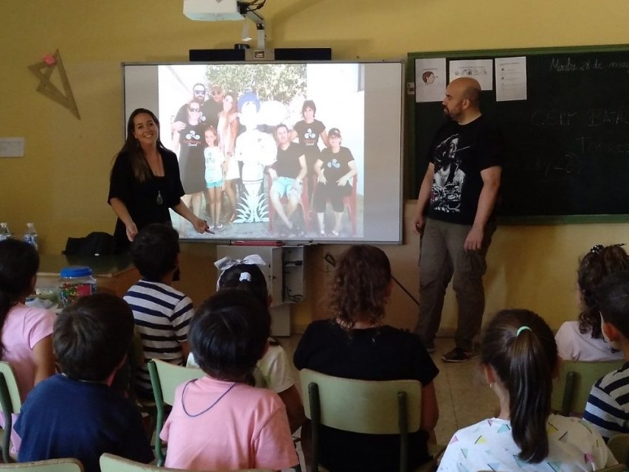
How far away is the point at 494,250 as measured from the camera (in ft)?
15.2

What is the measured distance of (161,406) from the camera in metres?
2.13

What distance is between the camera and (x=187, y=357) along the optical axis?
7.62 feet

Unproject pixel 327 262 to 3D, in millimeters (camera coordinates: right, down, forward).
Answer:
(87, 173, 4725)

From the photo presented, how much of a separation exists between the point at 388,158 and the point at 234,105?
1044 millimetres

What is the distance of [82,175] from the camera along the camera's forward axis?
489cm

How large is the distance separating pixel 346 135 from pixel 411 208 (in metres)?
0.63

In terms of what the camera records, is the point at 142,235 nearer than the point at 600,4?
Yes

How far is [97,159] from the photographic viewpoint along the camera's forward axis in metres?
4.86

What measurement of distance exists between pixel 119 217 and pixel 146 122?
0.55 meters

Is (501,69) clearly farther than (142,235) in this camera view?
Yes

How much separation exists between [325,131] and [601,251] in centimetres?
243

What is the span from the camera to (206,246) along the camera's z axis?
4.83 meters

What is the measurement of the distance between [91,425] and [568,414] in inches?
50.7

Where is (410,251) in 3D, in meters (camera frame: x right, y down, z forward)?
(0.62, 0.10, 4.65)

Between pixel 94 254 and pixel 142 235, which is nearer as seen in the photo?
pixel 142 235

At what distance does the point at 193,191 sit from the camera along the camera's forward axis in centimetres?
466

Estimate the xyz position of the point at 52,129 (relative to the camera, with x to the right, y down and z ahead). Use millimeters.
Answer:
(-1797, -731, 4872)

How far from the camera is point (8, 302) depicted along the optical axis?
212 cm

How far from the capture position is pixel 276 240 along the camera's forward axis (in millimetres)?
4614

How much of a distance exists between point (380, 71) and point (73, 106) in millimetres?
2092

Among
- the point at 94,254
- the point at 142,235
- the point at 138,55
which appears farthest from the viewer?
the point at 138,55

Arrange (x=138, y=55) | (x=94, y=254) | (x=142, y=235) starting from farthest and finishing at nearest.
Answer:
(x=138, y=55)
(x=94, y=254)
(x=142, y=235)
